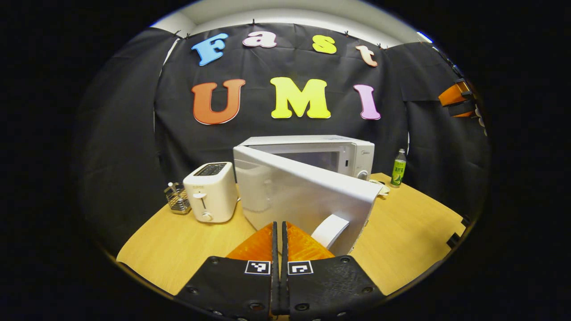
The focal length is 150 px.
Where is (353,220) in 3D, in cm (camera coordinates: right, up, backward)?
(6.3, -6.0, -10.9)

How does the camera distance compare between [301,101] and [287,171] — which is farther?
[301,101]

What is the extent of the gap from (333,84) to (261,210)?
2.908ft

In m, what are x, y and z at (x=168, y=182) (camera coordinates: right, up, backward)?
(-0.702, -0.137, -0.651)

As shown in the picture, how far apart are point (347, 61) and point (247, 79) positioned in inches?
28.12

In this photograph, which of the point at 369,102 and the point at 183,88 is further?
the point at 369,102

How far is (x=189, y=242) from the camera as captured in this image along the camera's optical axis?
0.851ft

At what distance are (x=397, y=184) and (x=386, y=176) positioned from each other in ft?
0.578

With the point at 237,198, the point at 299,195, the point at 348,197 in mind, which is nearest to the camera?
the point at 348,197

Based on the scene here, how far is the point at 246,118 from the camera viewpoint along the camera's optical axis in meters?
0.702

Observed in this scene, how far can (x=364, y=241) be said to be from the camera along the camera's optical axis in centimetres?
26.5

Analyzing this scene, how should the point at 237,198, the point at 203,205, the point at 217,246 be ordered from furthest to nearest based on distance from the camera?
the point at 237,198, the point at 203,205, the point at 217,246

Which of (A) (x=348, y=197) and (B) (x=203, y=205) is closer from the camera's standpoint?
(A) (x=348, y=197)

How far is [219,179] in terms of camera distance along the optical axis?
350mm

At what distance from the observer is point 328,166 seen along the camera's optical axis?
0.458 metres

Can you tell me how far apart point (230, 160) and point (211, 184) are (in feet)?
1.337

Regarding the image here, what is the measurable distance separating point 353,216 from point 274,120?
28.05 inches

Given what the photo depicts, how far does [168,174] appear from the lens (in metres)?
0.647

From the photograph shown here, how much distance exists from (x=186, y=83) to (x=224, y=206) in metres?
0.800

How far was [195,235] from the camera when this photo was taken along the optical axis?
294 millimetres

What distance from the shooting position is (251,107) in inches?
27.29

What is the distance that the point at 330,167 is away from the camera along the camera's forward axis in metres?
0.454

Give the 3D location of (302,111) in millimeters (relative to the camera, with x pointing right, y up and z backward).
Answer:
(102, 330, -754)
